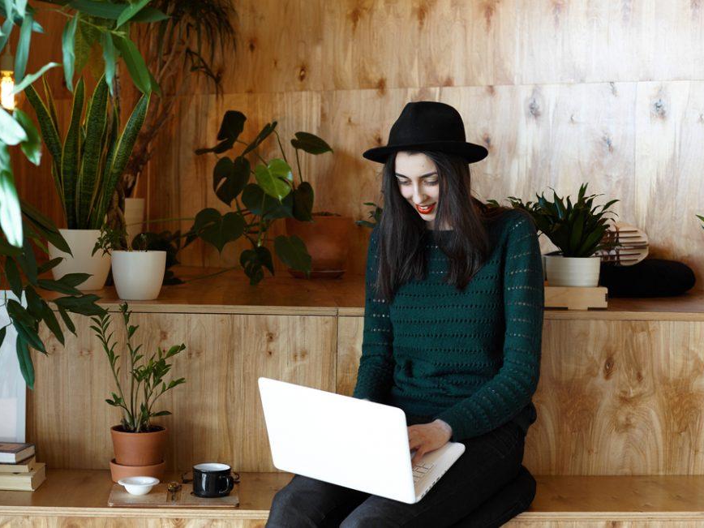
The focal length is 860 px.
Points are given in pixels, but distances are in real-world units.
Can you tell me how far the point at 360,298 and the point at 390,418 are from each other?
104cm

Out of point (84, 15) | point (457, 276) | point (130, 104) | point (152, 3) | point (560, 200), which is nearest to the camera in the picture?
point (84, 15)

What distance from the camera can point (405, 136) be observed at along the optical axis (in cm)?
199

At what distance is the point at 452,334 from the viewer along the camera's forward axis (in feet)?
6.71

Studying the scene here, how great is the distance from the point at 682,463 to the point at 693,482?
0.24ft

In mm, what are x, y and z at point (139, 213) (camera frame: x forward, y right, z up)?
(3632, -898, 212)

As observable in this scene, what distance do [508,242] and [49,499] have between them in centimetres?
131

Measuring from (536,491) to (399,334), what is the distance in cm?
56

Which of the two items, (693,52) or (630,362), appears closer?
(630,362)

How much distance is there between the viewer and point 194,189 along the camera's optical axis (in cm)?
379

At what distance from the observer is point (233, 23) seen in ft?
12.1

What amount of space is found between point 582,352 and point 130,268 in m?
1.28

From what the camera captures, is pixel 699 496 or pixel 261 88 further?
pixel 261 88

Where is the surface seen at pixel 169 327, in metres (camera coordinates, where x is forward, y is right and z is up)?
(2.39, -0.50, -0.18)

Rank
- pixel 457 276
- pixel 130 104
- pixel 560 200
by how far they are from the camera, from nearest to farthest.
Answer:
pixel 457 276 < pixel 560 200 < pixel 130 104

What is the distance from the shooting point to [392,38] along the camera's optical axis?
3.58m

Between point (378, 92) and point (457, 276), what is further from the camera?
point (378, 92)

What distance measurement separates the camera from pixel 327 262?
3452 millimetres

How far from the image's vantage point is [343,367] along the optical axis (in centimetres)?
238

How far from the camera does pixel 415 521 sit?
5.64 feet

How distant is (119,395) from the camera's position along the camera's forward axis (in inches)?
93.3

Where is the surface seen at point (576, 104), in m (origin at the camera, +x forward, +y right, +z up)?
(3.47, 0.91, 0.65)

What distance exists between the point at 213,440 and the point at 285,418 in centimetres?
63
